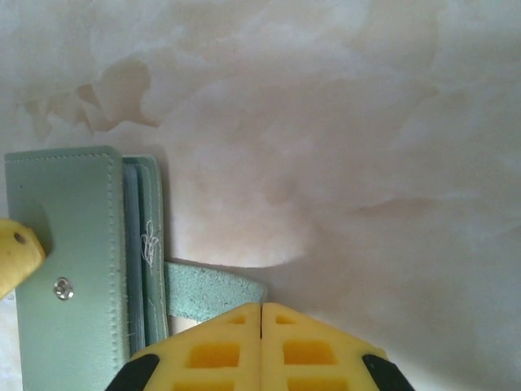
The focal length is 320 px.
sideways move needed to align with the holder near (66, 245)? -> Left by 7.3 centimetres.
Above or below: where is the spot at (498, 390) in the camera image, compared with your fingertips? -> Below.
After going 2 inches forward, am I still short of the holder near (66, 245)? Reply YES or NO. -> NO.
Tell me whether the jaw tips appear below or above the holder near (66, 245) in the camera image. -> Below.
